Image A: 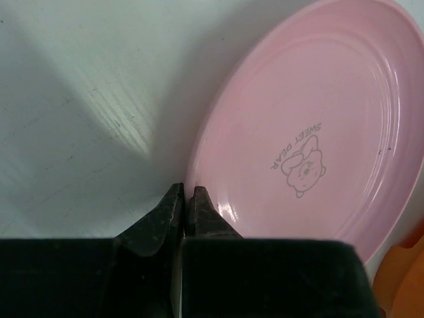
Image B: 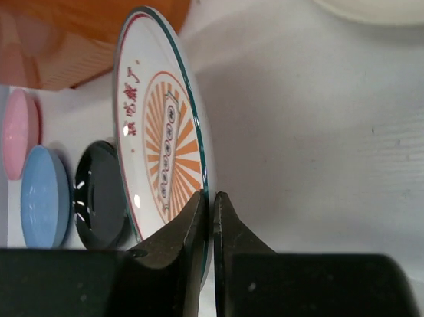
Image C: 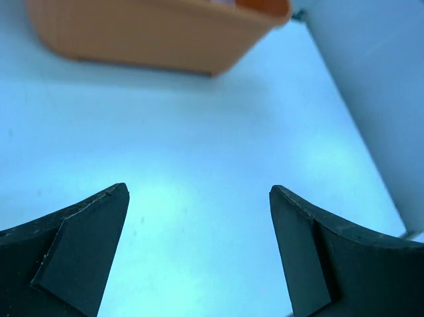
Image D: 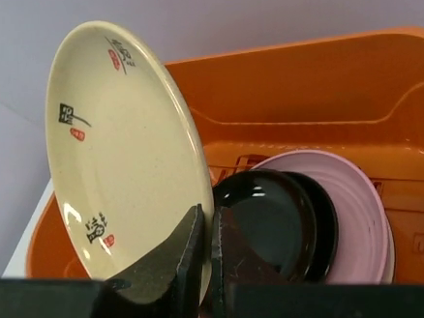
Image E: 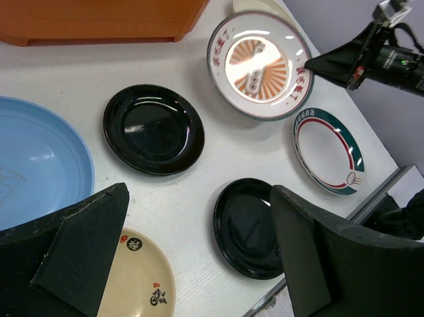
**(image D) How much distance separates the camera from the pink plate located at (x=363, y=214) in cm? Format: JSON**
{"estimate_cm": 29.8}

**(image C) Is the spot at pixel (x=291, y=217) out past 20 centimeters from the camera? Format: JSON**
{"estimate": false}

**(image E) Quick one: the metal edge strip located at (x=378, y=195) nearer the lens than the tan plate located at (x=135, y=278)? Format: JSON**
{"estimate": false}

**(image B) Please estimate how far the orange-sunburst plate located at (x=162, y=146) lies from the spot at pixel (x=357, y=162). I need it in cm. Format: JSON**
{"estimate_cm": 13.3}

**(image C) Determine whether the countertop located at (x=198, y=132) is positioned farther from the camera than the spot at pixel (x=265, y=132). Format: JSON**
{"estimate": false}

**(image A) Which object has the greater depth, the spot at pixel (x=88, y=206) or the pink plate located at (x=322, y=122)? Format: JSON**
{"estimate": "pink plate located at (x=322, y=122)"}

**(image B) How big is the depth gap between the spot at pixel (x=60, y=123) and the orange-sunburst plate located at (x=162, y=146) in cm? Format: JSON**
{"estimate_cm": 32.0}

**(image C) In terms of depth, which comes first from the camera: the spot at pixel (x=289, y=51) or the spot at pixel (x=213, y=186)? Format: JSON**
{"estimate": "spot at pixel (x=213, y=186)"}

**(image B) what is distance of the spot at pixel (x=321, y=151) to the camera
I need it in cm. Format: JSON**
{"estimate_cm": 20.3}

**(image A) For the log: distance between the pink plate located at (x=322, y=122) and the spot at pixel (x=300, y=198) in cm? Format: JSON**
{"estimate_cm": 5.2}

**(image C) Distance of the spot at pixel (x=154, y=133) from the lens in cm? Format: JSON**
{"estimate_cm": 39.3}

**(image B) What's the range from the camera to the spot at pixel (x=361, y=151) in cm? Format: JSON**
{"estimate_cm": 18.5}

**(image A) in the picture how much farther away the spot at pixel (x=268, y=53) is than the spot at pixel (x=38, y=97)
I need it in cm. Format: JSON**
{"estimate_cm": 3.4}

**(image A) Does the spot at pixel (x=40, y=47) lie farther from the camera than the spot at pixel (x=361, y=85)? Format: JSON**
{"estimate": false}

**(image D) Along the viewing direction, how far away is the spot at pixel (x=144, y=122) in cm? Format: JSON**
{"estimate_cm": 18.6}

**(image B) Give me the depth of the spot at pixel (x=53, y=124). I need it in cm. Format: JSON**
{"estimate_cm": 56.2}

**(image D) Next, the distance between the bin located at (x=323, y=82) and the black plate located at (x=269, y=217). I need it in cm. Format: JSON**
{"estimate_cm": 13.4}

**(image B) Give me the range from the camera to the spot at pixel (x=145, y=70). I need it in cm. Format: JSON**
{"estimate_cm": 21.9}

